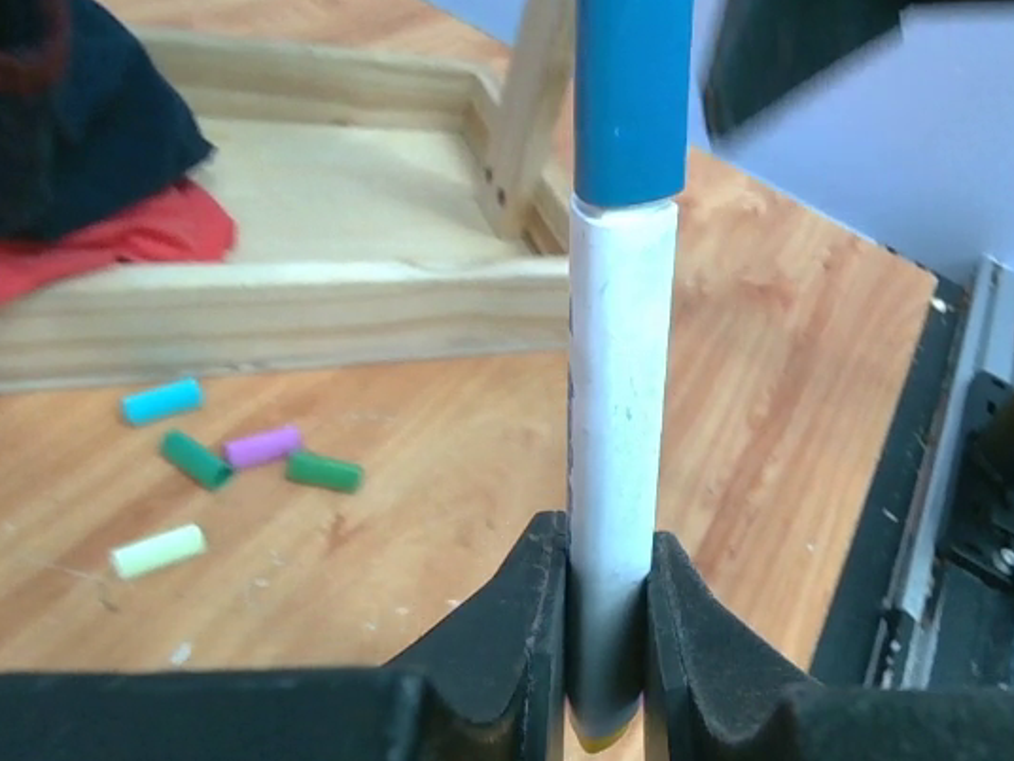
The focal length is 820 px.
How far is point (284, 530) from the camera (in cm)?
33.3
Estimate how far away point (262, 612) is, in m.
0.307
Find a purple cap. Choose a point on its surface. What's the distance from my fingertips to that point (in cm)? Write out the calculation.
Where the fingertips would meet: at (610, 544), depth ≈ 14.9 cm
Purple cap: at (262, 447), depth ≈ 34.6 cm
Ahead = object depth - fingertip depth = 34.6 - 14.9 = 19.7 cm
Right of the fingertips ≈ -14.9 cm
Down from the fingertips ≈ -1.6 cm
Distance = √(ahead² + right² + down²) = √(19.7² + (-14.9)² + (-1.6)²) = 24.8 cm
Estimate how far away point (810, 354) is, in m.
0.545
